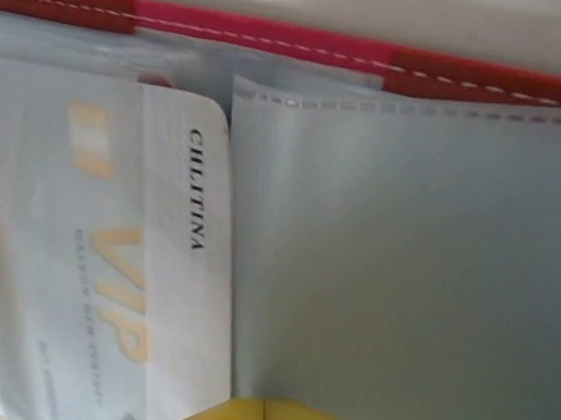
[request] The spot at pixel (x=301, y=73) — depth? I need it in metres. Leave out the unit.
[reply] 0.083
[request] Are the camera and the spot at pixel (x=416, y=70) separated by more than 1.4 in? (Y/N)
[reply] Y
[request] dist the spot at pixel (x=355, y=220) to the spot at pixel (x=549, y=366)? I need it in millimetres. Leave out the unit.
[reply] 33
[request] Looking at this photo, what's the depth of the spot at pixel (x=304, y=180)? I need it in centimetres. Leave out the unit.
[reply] 8.4
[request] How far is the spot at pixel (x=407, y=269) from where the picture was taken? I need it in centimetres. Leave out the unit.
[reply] 8.4
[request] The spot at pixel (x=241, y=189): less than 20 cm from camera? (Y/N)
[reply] Y
